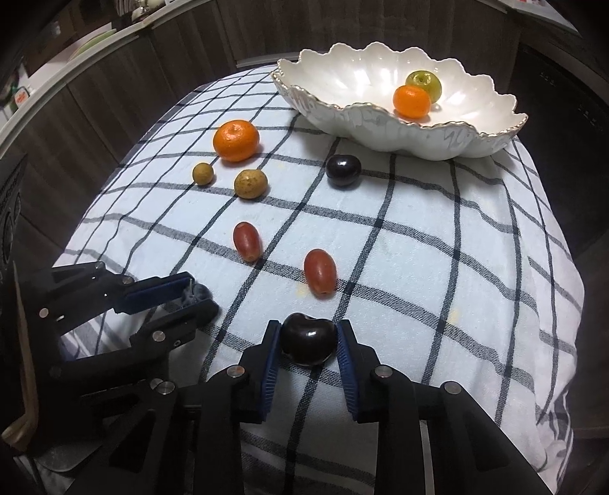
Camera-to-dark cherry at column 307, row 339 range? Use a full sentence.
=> Looking through the camera, the dark cherry at column 307, row 339 is about 4.0 in away.
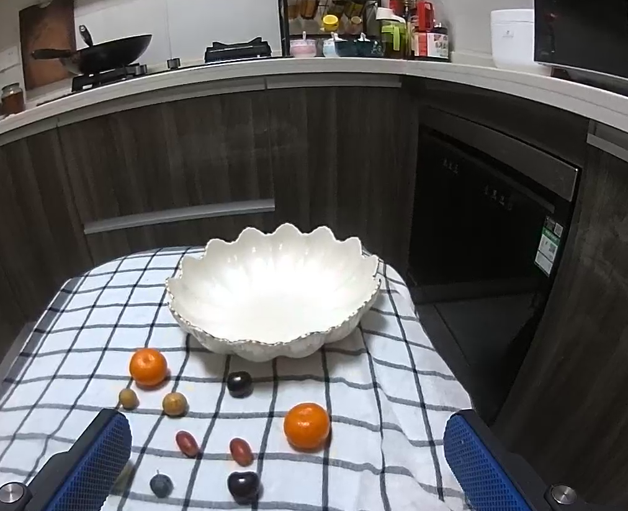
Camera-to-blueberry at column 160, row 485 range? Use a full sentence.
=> Looking through the camera, the blueberry at column 160, row 485 is about 10.9 in away.
